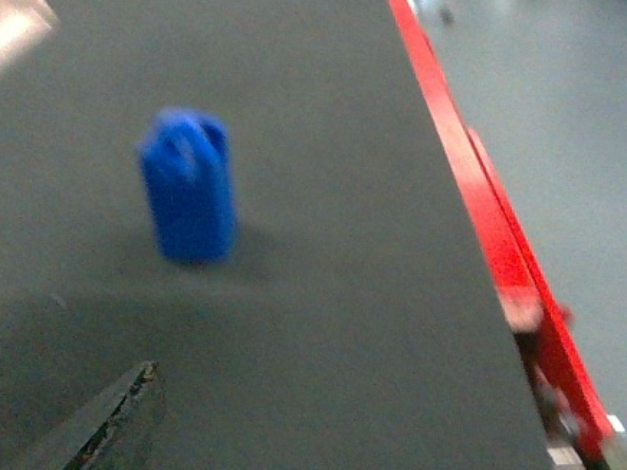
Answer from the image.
<question>What's the length of the vector from pixel <432, 285> to the red strip at <495, 226>? Round it.</question>
<answer>About 10 cm.</answer>
<question>What's the length of the vector from pixel <489, 311> to pixel <456, 391>? Round it.</question>
<answer>About 7 cm.</answer>
<question>What's the length of the vector from pixel <330, 285> to pixel <97, 249>? Round it.</question>
<answer>About 17 cm.</answer>
<question>What's the length of the vector from pixel <108, 143> to pixel <256, 469>? Round it.</question>
<answer>About 35 cm.</answer>
<question>For this image, determine the depth of pixel <456, 391>. Round it.</question>
<answer>About 32 cm.</answer>
<question>I want to know how far the red strip at <495, 226> is from the camera. Round it.</question>
<answer>Maybe 44 cm.</answer>
<question>Distance of pixel <432, 285> from camera < 60 cm?</question>
<answer>yes</answer>
